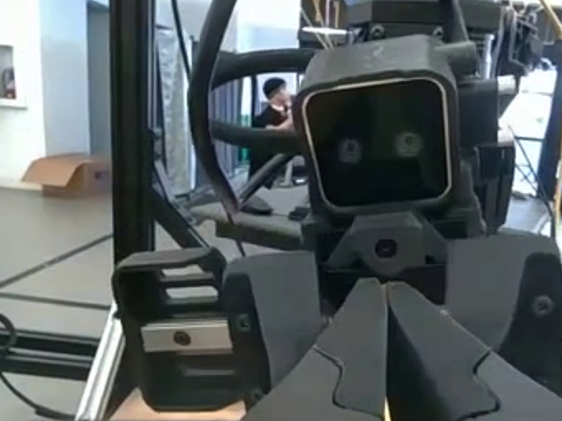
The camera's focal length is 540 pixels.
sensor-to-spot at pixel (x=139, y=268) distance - 17.8cm
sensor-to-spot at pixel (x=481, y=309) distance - 13.4cm
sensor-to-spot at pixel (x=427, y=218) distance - 16.6cm
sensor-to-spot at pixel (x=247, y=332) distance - 15.8cm
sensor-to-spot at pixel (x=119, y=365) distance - 57.9cm
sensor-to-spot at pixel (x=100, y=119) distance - 600.1cm
